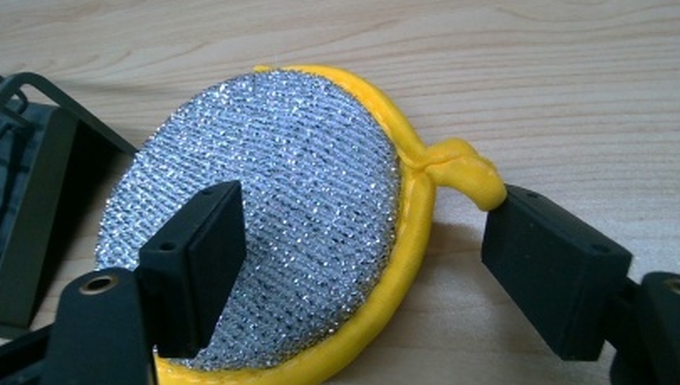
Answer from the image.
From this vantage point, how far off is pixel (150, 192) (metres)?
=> 0.122 m, roughly.
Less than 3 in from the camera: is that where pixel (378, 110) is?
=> nope
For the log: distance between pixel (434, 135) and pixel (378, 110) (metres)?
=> I get 0.027 m.
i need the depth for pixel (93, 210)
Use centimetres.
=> It's 17.2 cm away.
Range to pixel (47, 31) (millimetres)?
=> Pixel (47, 31) sits about 298 mm away.
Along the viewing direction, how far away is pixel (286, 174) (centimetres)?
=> The depth is 11.3 cm.
